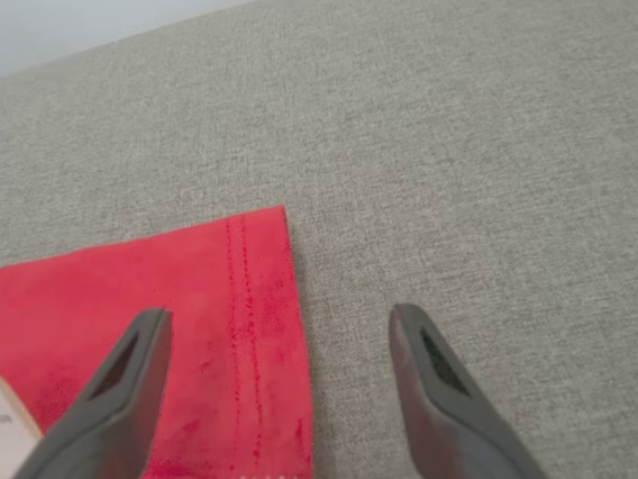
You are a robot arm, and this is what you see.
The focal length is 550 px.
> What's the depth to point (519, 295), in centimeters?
14.7 centimeters from the camera.
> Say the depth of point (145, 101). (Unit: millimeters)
The depth is 260 millimeters.
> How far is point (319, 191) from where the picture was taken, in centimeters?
18.8 centimeters, roughly.
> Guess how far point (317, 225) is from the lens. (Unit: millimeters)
178 millimeters, roughly.
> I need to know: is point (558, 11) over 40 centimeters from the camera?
no
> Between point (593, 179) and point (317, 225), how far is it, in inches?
I get 3.3 inches.
